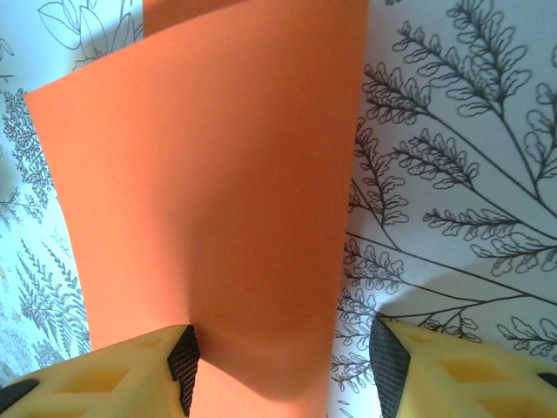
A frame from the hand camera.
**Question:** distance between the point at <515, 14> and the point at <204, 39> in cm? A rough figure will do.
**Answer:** That's roughly 6cm.

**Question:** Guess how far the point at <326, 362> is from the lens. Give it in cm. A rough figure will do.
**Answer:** That's 10cm.

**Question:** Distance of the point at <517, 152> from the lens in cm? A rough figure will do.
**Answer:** I'd say 6cm.

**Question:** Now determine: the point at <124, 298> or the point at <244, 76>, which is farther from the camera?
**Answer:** The point at <124, 298> sits farther back.

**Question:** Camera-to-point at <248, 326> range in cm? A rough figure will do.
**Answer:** About 10cm.

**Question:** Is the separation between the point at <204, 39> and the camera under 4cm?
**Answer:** No

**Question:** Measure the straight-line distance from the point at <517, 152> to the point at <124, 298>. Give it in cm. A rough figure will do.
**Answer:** About 13cm apart.

